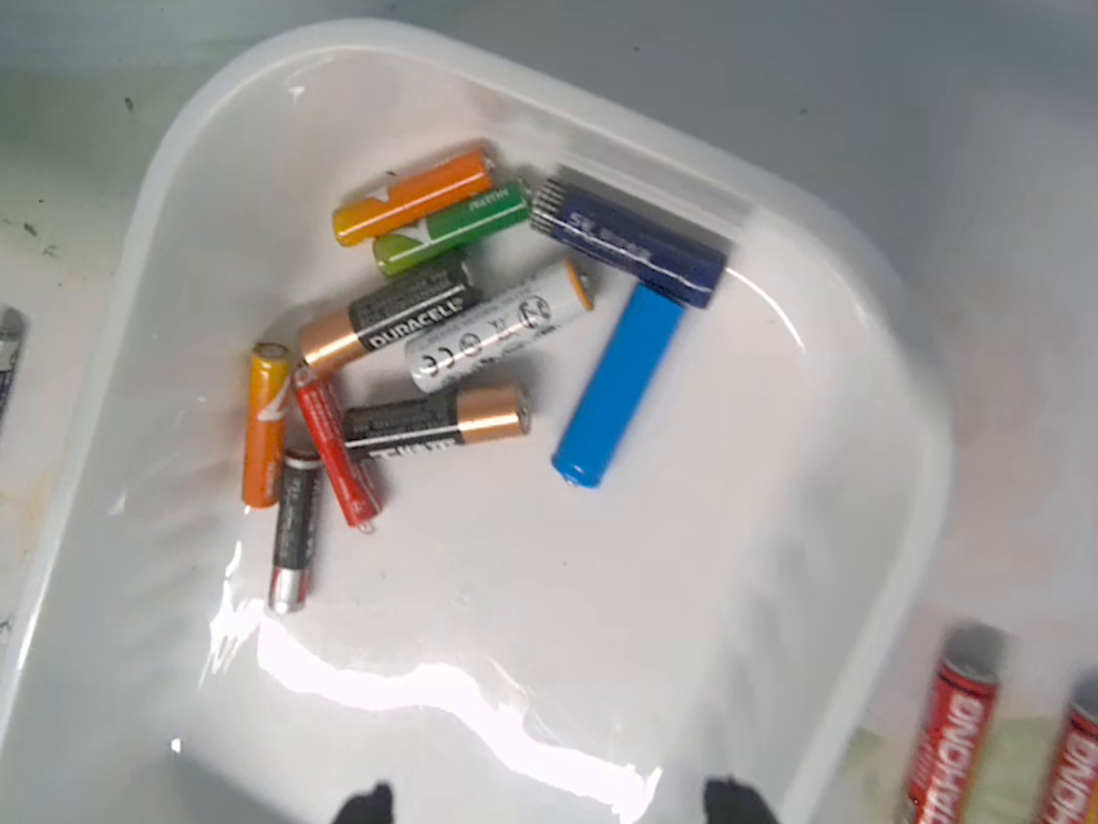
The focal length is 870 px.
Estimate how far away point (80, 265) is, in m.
0.261
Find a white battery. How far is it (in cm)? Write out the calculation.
Location: (546, 299)
Edge pixels: (410, 373), (585, 282)
Apparent span = sqrt((585 - 410)^2 + (373 - 282)^2) = 197 px
True span ≈ 5.2 cm
Depth = focal length * true span / apparent span = 870 * 5.2 / 197 = 23.0 cm
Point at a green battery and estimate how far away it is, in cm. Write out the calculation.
Location: (494, 209)
Edge pixels: (377, 260), (528, 198)
Apparent span = sqrt((528 - 377)^2 + (260 - 198)^2) = 163 px
True span ≈ 4.3 cm
Depth = focal length * true span / apparent span = 870 * 4.3 / 163 = 23.0 cm
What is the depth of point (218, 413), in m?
0.230
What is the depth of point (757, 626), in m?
0.222
